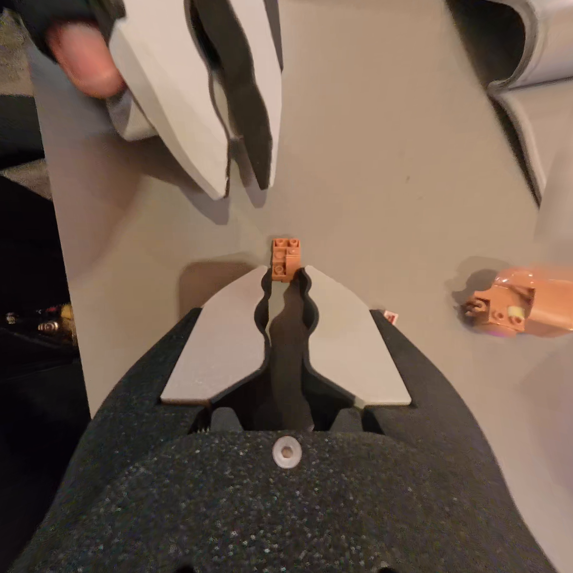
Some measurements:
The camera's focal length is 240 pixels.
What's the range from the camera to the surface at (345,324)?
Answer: 8.8cm
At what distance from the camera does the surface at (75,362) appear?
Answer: 15.0cm
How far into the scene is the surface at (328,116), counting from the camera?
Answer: 17.0cm
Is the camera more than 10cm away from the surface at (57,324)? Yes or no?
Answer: Yes
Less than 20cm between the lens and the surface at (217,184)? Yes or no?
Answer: Yes
